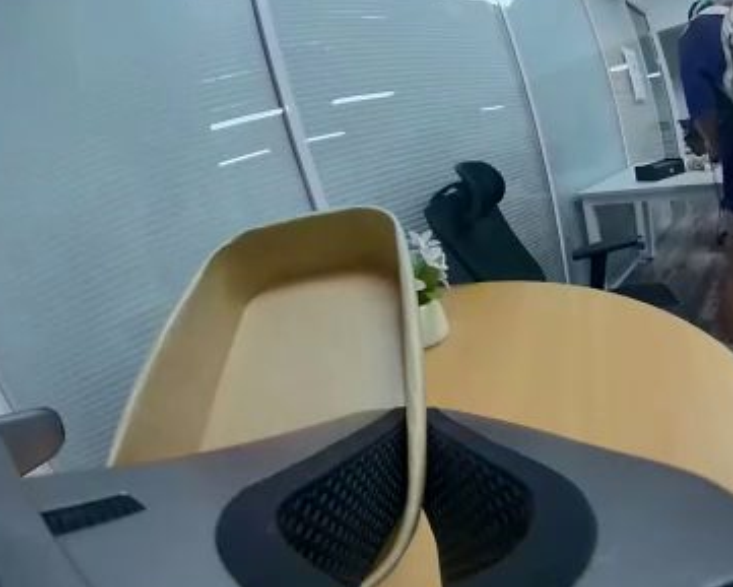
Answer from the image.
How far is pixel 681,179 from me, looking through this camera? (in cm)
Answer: 85 centimeters
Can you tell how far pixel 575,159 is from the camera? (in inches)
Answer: 49 inches
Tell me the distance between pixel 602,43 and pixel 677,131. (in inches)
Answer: 70 inches
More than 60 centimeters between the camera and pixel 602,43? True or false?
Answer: true
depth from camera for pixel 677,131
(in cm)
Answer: 191 centimeters
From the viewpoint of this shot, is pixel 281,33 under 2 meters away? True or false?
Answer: true
